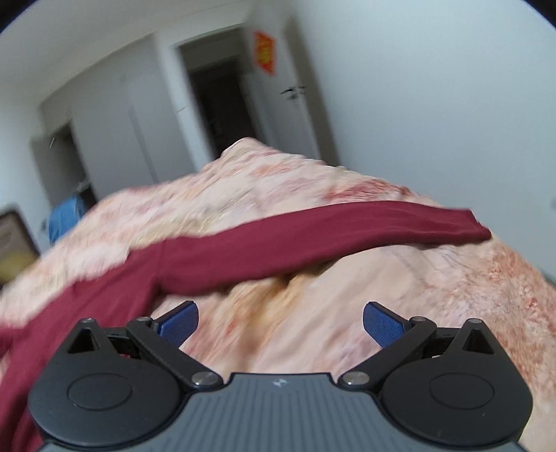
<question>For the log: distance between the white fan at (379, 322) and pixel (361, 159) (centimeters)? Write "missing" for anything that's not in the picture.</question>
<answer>missing</answer>
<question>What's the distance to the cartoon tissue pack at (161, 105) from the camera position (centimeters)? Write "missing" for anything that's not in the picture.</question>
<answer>missing</answer>
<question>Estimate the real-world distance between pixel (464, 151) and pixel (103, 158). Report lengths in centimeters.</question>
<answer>333cm</answer>
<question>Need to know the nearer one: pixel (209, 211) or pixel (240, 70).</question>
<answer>pixel (209, 211)</answer>
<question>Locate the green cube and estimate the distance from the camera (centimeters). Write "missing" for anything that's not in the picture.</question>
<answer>missing</answer>
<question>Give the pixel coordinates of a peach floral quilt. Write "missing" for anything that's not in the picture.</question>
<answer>(347, 313)</answer>
